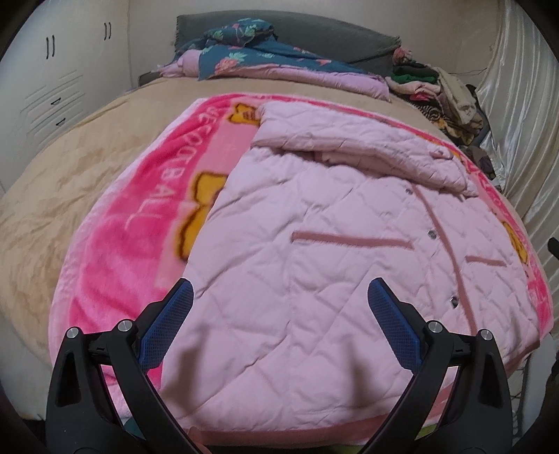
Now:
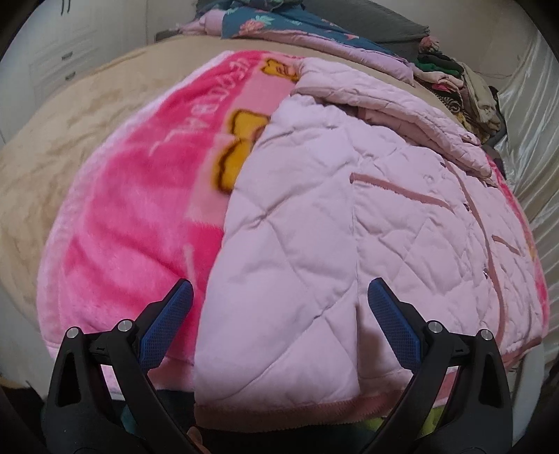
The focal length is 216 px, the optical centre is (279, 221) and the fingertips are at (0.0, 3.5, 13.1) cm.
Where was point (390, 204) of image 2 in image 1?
[328, 259]
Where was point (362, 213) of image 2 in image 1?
[299, 272]
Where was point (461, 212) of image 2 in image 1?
[422, 244]
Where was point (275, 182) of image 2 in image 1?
[217, 256]
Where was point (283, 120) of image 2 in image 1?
[233, 186]
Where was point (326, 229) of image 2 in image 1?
[259, 294]
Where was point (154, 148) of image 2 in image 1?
[129, 221]
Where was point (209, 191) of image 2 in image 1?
[173, 260]
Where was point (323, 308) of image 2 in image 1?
[255, 359]
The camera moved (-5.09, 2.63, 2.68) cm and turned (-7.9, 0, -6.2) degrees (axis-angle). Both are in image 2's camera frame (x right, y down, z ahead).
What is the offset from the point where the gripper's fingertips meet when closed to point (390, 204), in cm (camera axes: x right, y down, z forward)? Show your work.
Match in image 1: (328, 259)
Lens distortion: too large to triangulate
Estimated depth: about 16.3 cm
Right of the camera: about 9.3 cm
Down from the camera: about -1.5 cm
Offset = (right, down, depth) - fingertips = (9.3, -1.5, 16.3) - (0.0, 3.5, 13.1) = (9.3, -5.0, 3.2) cm
Would the fingertips close on that exact spot? no
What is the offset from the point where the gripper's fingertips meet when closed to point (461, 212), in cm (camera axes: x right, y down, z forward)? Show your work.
Match in image 1: (422, 244)
Lens distortion: too large to triangulate
Estimated depth: about 18.9 cm
Right of the camera: about 21.7 cm
Down from the camera: about -1.1 cm
Offset = (right, down, depth) - fingertips = (21.7, -1.1, 18.9) - (0.0, 3.5, 13.1) = (21.7, -4.6, 5.8) cm
Would the fingertips close on that exact spot? no
